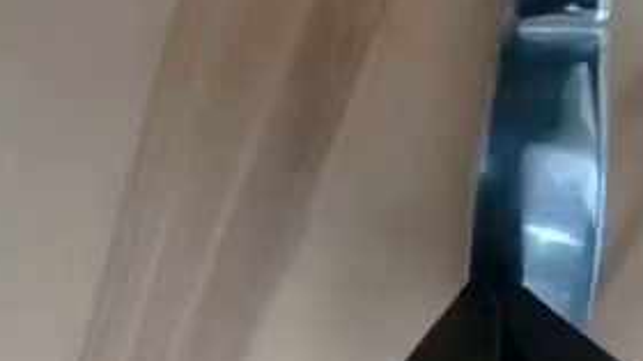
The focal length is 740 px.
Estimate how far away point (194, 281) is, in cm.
10.6
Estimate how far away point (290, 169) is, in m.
0.097
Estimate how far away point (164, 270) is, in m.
0.104
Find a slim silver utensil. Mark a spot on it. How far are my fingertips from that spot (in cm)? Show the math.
Where the fingertips would meet: pixel (497, 311), depth ≈ 10.9 cm
Slim silver utensil: pixel (543, 173), depth ≈ 9.7 cm
Forward = object depth - fingertip depth = 9.7 - 10.9 = -1.2 cm
Right of the fingertips ≈ 0.5 cm
Down from the fingertips ≈ -2.0 cm
Total distance = √(forward² + right² + down²) = √((-1.2)² + 0.5² + (-2.0)²) = 2.4 cm
